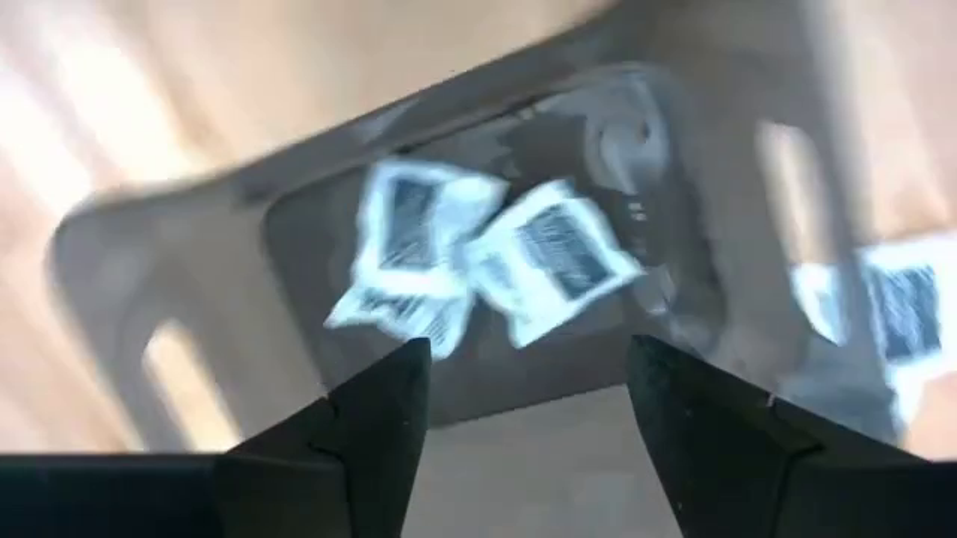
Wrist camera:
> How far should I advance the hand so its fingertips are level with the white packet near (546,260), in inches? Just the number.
2.9
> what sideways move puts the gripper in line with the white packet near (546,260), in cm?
1.3 right
